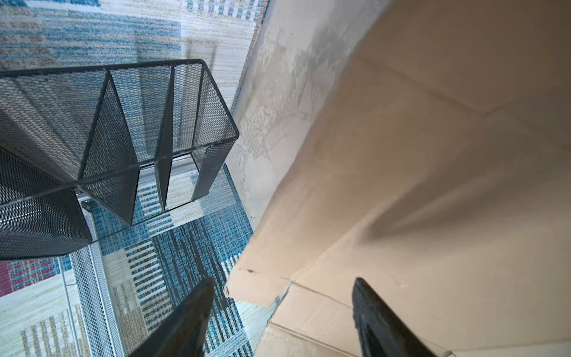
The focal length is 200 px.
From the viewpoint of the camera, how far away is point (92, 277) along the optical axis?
1.501 feet

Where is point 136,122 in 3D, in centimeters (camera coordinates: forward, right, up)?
(38.8, -28.1, 9.8)

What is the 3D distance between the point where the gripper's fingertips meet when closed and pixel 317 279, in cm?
7.1

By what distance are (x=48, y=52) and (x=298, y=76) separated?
0.30 m

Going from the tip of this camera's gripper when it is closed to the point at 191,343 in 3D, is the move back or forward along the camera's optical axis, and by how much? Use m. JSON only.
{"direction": "back", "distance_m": 0.017}

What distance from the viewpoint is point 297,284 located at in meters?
0.16

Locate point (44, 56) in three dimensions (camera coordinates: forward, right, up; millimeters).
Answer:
(244, -289, 136)

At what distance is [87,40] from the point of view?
0.25 metres

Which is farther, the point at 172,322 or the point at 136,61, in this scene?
the point at 136,61

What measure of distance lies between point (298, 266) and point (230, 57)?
350 millimetres

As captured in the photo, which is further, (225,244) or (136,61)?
(225,244)

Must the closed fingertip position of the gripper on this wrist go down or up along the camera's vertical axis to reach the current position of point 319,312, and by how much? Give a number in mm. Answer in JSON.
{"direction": "down", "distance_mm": 57}

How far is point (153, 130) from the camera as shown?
43.1 centimetres

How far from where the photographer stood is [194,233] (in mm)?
595

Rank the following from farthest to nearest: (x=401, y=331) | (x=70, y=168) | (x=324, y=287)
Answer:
(x=70, y=168)
(x=324, y=287)
(x=401, y=331)

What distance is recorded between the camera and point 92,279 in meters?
0.46

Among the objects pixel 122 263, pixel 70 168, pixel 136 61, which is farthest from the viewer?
pixel 122 263

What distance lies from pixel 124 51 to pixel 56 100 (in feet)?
0.41

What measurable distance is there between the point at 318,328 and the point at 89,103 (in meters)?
0.44

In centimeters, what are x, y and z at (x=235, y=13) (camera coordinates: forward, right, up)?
(29.3, -6.8, 22.2)

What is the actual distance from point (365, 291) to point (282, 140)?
27.2 centimetres

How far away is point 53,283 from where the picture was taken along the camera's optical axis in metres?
0.45

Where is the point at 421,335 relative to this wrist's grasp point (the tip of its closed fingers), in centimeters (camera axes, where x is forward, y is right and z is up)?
(9.3, 13.1, -8.9)

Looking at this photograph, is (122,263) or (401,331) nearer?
(401,331)

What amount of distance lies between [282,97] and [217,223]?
46.0 cm

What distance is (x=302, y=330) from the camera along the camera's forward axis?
0.586 ft

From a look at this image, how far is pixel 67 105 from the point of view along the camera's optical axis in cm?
30.6
